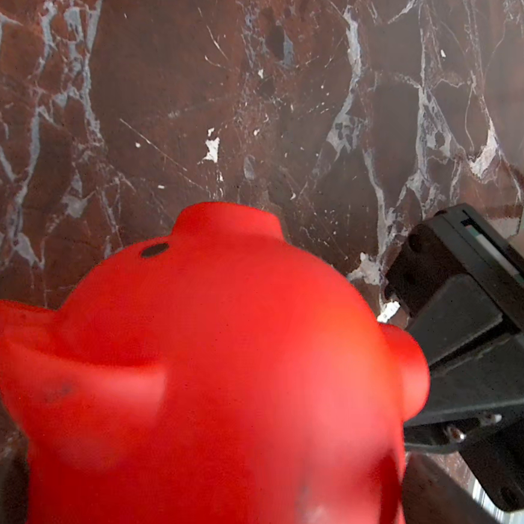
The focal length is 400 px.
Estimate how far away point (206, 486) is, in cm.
7.1
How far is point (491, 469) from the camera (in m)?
0.161
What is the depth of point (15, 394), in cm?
7.2
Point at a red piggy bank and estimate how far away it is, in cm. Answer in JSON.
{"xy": [213, 391], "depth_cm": 7.2}
